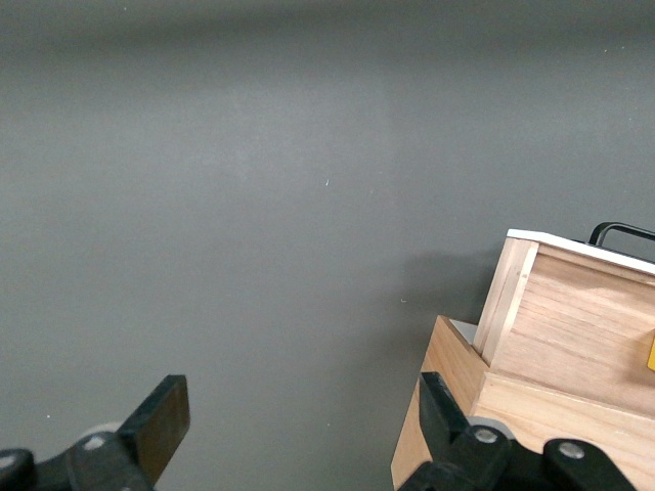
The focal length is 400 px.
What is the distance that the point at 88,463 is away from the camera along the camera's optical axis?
0.318 feet

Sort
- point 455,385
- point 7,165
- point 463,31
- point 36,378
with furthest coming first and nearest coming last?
1. point 36,378
2. point 7,165
3. point 463,31
4. point 455,385

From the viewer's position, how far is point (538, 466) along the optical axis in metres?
0.099

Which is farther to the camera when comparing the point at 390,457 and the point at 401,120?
the point at 390,457

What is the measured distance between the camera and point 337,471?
2.065 ft

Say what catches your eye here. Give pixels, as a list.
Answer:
- block (651, 353)

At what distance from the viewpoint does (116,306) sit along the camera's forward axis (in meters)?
0.609

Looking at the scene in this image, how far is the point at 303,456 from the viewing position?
62.9 centimetres

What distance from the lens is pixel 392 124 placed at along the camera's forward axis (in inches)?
21.81

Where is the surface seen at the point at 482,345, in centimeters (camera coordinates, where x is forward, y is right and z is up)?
(44.0, 16.9, -10.6)

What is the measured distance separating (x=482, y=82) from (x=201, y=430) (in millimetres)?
671

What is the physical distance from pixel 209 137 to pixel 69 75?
221 mm

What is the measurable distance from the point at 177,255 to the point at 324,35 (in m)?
0.379

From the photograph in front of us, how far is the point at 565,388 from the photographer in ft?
1.491

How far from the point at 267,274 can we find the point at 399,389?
10.50 inches

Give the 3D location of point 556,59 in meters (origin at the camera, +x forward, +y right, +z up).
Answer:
(0.533, 0.306, 0.258)

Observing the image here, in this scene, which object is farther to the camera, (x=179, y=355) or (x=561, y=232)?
(x=179, y=355)

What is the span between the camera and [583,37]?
528mm
